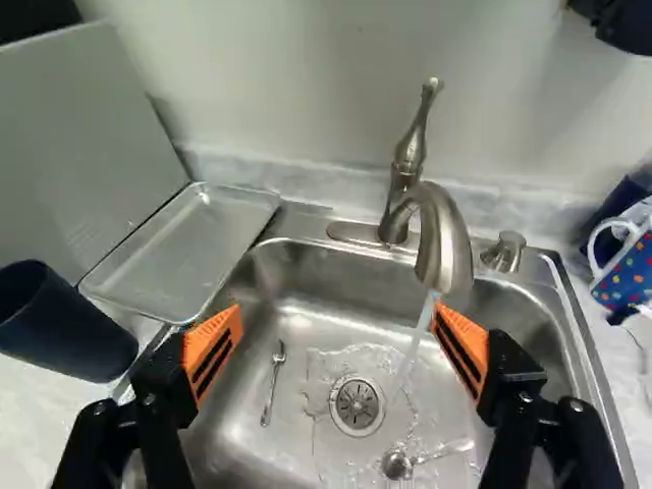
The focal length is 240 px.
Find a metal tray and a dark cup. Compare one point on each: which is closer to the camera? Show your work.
Metal tray: at (164, 274), depth ≈ 43.2 cm
Dark cup: at (83, 345), depth ≈ 26.8 cm
Comparison: 26.8 < 43.2
Closer: dark cup
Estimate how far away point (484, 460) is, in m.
0.42
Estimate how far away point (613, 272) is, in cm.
35.4
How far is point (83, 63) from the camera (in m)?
0.33
